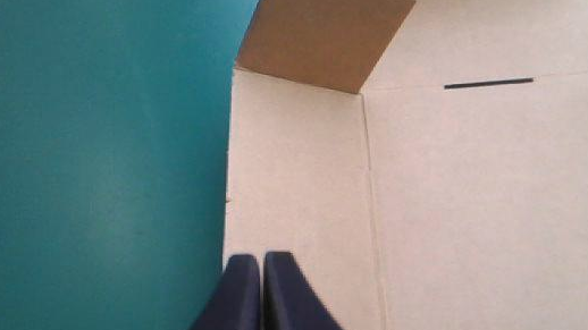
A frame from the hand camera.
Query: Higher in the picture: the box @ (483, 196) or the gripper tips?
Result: the box @ (483, 196)
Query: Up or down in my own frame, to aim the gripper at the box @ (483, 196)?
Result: down
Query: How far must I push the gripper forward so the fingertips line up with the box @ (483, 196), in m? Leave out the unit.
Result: 0.221
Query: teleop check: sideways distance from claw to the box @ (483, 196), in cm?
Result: right by 14.4
